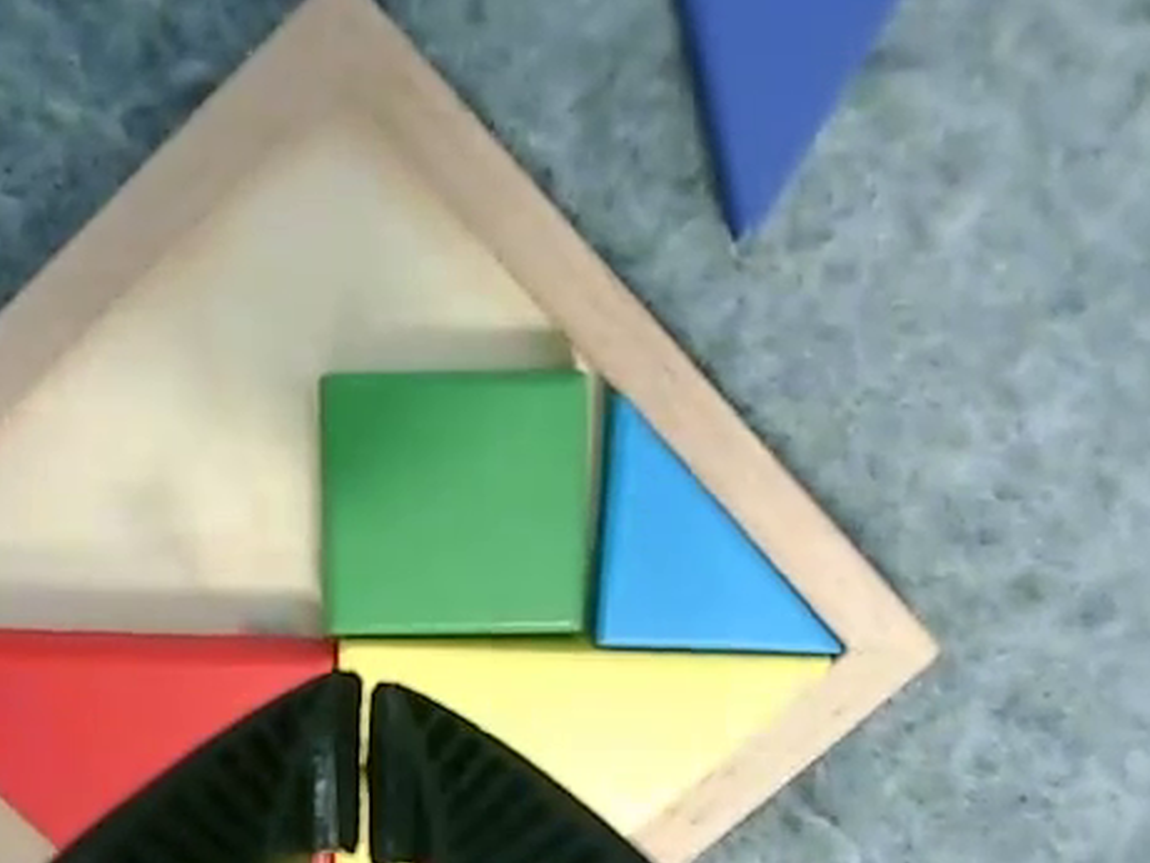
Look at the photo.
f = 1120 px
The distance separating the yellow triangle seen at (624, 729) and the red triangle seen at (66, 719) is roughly 77 millimetres.
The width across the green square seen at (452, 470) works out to 36 millimetres.
